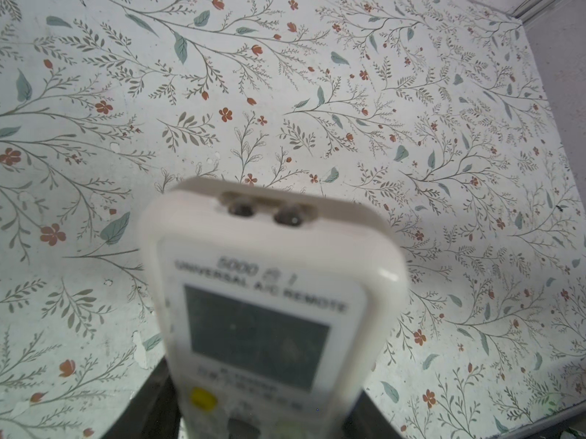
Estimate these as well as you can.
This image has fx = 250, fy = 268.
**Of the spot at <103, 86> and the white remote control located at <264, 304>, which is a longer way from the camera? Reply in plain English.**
Ranking the spot at <103, 86> and the white remote control located at <264, 304> by depth, the farther comes out as the spot at <103, 86>.

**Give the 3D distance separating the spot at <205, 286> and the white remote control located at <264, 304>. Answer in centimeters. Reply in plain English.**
The white remote control located at <264, 304> lies at a distance from the spot at <205, 286> of about 1.1 centimeters.

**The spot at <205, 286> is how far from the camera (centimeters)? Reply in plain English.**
From the viewpoint of this photo, the spot at <205, 286> is 4.4 centimeters away.

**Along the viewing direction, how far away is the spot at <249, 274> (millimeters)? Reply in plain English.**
The spot at <249, 274> sits 42 millimeters from the camera.

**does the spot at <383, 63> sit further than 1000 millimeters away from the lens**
nope

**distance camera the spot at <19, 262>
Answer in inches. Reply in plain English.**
The spot at <19, 262> has a depth from the camera of 6.6 inches.

